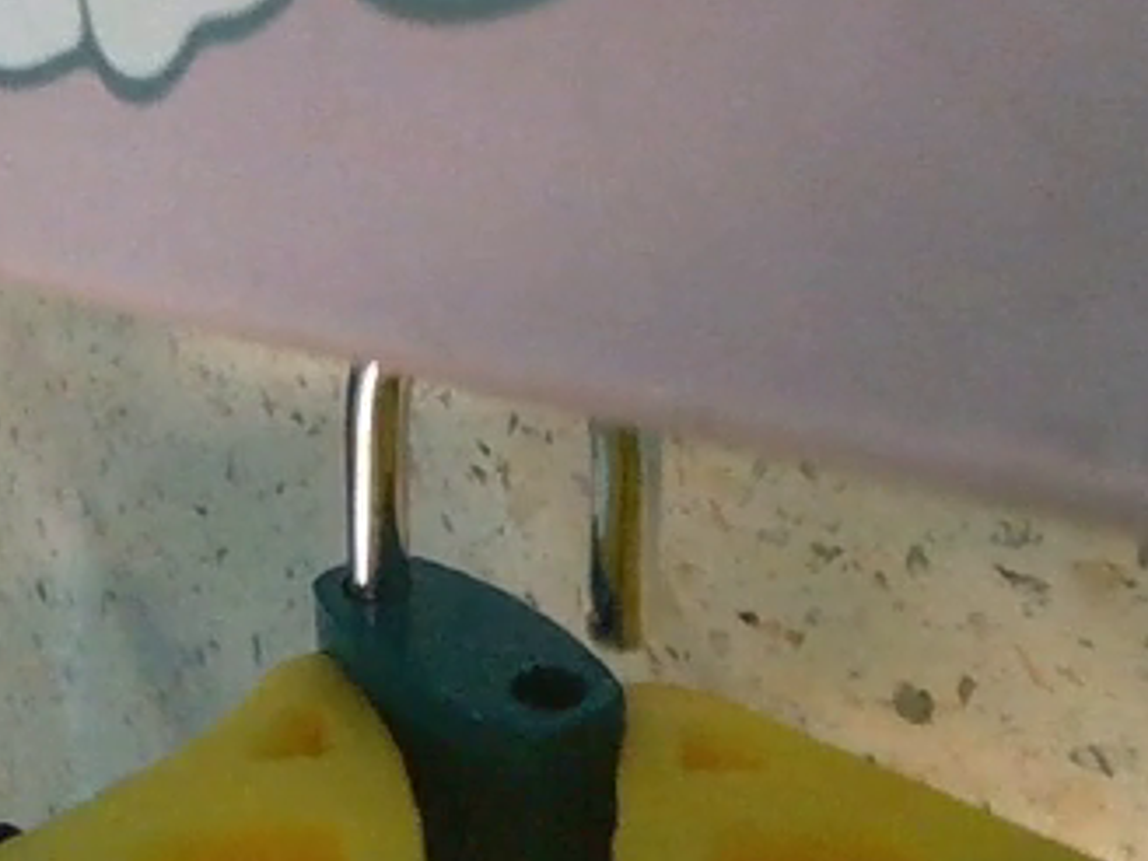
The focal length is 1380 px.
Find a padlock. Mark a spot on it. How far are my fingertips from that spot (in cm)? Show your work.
Where the fingertips would meet: pixel (522, 757), depth ≈ 9.3 cm
Padlock: pixel (502, 708), depth ≈ 8.1 cm
Forward = object depth − fingertip depth = 8.1 − 9.3 = -1.2 cm
Right of the fingertips ≈ -0.1 cm
Down from the fingertips ≈ -0.7 cm
Straight-line distance = √(forward² + right² + down²) = √((-1.2)² + (-0.1)² + (-0.7)²) = 1.4 cm
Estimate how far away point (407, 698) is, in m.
0.085
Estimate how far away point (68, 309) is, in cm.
23.2
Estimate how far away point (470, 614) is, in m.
0.092
